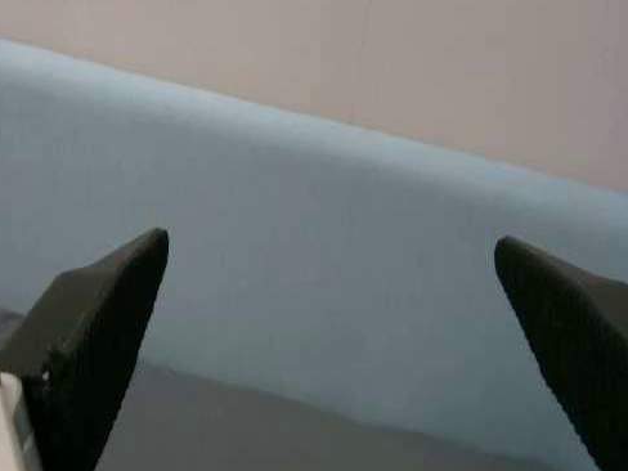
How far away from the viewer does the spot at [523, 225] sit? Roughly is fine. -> The camera is 0.35 m from the spot at [523, 225].
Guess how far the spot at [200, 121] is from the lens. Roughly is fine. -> I'd say 0.36 m.
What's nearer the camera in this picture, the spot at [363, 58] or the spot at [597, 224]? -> That's the spot at [597, 224].
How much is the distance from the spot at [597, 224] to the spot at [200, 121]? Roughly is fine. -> approx 0.34 m
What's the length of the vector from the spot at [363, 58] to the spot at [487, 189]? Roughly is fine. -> It's about 0.45 m.
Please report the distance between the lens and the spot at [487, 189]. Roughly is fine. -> I'd say 0.35 m.
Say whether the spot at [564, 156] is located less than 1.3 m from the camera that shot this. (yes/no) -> yes
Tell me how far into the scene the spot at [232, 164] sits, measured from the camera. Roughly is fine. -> That's 0.37 m.
